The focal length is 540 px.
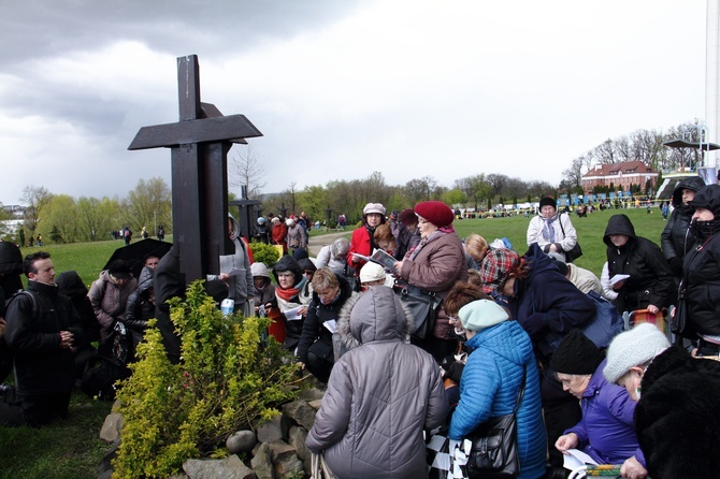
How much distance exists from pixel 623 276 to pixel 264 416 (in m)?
3.97

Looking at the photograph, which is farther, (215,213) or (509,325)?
(215,213)

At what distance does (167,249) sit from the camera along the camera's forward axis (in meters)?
7.49

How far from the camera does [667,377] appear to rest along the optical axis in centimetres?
202

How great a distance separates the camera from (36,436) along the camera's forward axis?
190 inches

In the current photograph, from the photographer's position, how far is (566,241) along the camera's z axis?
773cm

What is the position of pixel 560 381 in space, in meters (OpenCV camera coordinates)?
(1.39, 0.99, 3.75)

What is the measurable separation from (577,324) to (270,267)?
12.8m

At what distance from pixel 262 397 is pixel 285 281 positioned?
2.79 meters

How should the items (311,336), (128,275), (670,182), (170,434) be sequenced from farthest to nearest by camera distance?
(670,182) → (128,275) → (311,336) → (170,434)

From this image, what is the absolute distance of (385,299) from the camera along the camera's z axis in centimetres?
325

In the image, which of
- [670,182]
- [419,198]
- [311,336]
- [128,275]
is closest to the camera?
[311,336]

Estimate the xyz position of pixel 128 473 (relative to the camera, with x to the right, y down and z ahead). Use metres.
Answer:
(-1.48, 1.49, 3.45)

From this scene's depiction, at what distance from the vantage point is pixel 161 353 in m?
3.65

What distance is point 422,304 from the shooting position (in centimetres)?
462

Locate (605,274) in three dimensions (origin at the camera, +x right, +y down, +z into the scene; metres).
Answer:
(2.80, 0.40, 6.16)

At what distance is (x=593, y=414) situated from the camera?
10.5 ft

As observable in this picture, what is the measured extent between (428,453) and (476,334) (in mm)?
816

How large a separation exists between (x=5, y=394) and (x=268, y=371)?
2858 millimetres

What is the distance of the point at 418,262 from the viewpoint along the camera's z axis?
15.8 feet

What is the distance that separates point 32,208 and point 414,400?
77503 millimetres

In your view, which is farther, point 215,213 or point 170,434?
point 215,213

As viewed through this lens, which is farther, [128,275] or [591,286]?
[128,275]
